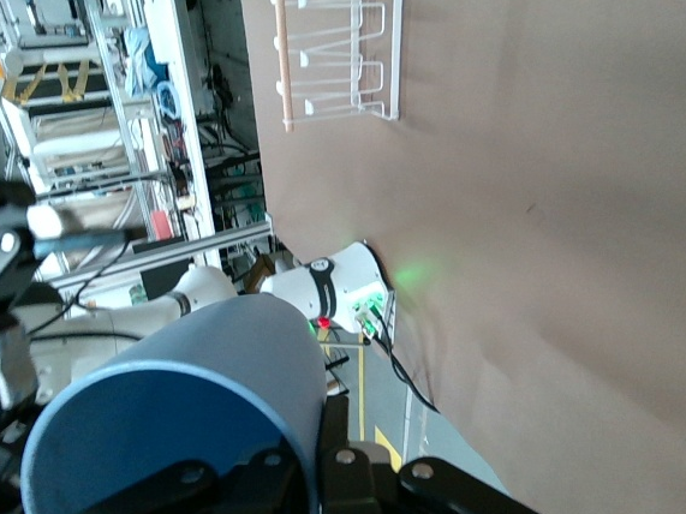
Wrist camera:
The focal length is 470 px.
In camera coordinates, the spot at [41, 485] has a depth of 13 cm.
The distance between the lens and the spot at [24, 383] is 35 cm.
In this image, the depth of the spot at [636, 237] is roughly 49 cm.
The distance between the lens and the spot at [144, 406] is 18 cm.
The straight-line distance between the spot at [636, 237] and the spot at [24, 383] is 58 cm.
